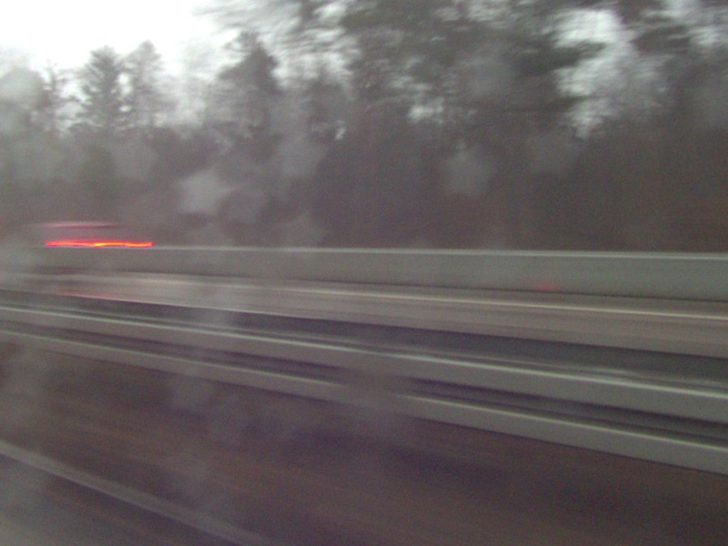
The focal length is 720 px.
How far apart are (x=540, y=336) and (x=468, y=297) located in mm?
576

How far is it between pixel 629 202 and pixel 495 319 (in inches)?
1145

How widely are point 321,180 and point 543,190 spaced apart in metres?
45.0

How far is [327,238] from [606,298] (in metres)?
1.53

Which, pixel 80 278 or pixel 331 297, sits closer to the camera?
pixel 331 297

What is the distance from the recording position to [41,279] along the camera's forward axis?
235 inches

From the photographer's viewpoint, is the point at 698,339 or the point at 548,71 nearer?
the point at 698,339

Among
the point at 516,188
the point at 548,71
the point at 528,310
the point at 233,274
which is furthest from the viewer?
the point at 548,71

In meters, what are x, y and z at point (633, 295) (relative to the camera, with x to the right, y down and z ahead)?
(1.12, 0.08, 3.26)

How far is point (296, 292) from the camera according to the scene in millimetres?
4288

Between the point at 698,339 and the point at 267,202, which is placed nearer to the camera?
the point at 698,339

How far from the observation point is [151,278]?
4.92m

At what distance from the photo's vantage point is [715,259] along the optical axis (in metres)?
3.17

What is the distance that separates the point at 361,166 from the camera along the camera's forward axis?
1401 inches

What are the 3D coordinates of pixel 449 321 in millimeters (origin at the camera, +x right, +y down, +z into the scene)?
(439, 245, 4007)

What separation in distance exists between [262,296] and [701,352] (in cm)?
231

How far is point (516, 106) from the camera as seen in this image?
152ft

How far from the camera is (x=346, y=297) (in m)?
4.06

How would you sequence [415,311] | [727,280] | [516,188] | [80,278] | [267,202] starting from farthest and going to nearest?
[516,188]
[80,278]
[267,202]
[415,311]
[727,280]

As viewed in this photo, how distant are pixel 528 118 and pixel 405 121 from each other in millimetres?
16736

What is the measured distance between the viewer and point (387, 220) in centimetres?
386

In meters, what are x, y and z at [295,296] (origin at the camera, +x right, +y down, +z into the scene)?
(-0.42, 0.13, 4.29)

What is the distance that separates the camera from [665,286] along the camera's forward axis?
327cm
